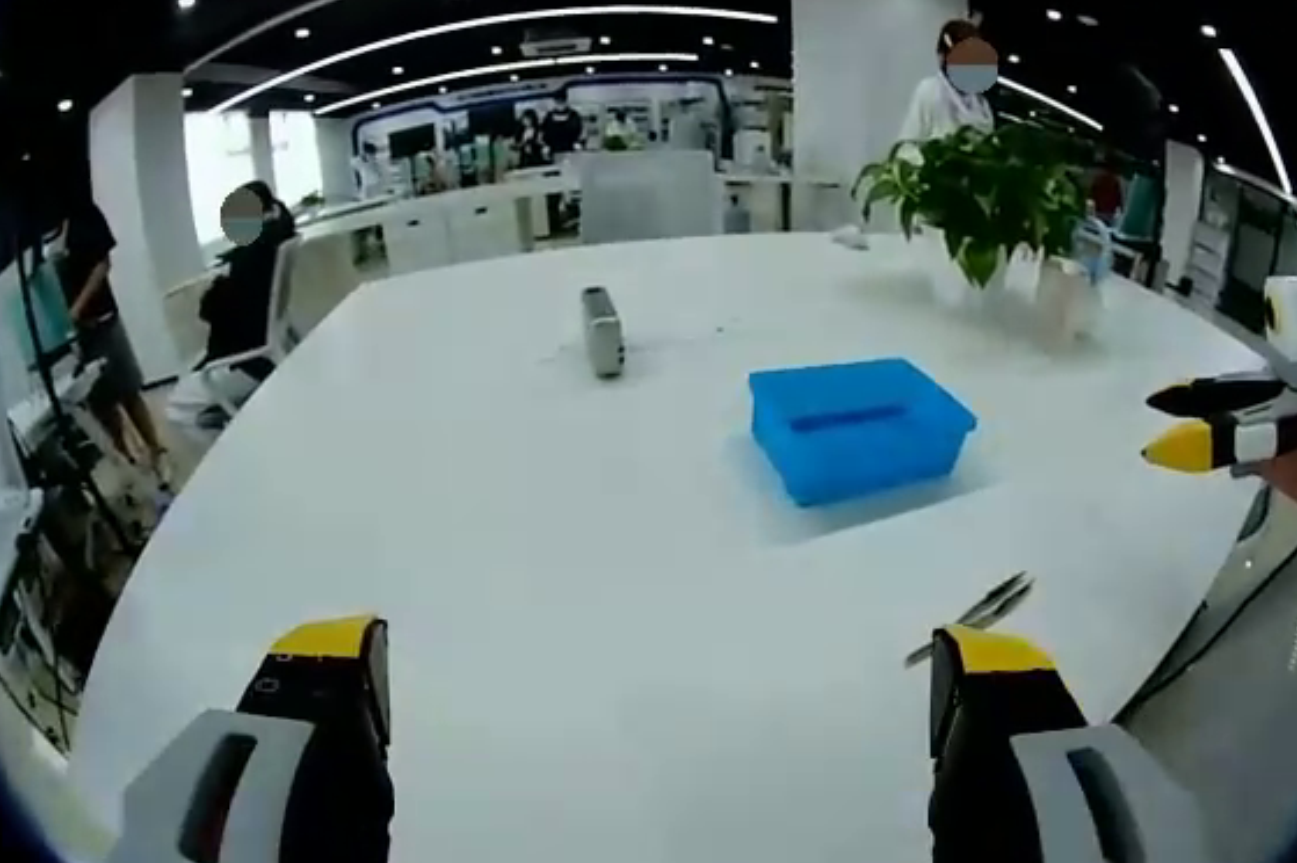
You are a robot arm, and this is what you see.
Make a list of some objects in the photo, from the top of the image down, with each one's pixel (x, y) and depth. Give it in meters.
- computer monitor: [493, 119], 4.361 m
- computer monitor: [409, 142], 4.118 m
- green potted plant: [989, 196], 0.537 m
- white office chair: [625, 196], 1.548 m
- white office chair: [281, 337], 1.270 m
- blue plastic box: [836, 432], 0.422 m

